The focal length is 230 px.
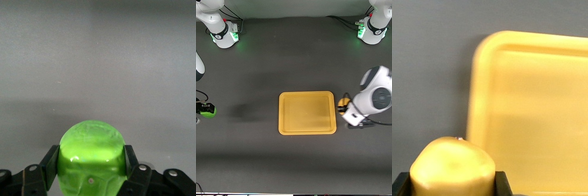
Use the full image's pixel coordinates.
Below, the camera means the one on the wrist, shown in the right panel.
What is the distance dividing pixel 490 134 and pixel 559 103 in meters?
0.10

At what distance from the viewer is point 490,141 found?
0.32 meters

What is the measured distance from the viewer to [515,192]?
1.165ft

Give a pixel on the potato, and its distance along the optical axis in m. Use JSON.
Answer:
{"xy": [450, 189], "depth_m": 0.132}

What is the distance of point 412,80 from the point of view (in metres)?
0.29

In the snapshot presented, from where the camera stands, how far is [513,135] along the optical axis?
32.6 cm

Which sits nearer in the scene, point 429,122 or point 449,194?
point 449,194

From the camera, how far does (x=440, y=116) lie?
30.5 centimetres

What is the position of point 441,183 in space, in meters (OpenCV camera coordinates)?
(-0.029, 0.051, 0.133)

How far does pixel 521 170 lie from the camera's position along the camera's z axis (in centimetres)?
34.5

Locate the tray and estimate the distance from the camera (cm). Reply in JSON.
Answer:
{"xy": [560, 133], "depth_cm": 33.8}

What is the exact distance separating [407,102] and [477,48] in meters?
0.11

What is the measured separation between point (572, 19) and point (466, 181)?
0.814 feet

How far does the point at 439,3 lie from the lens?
267 mm

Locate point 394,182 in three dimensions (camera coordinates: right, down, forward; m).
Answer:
(-0.059, 0.052, 0.135)

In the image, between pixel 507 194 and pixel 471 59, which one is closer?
pixel 507 194

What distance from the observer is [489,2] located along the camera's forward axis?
0.905ft

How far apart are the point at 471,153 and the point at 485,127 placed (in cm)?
16.2

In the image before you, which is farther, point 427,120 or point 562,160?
point 562,160
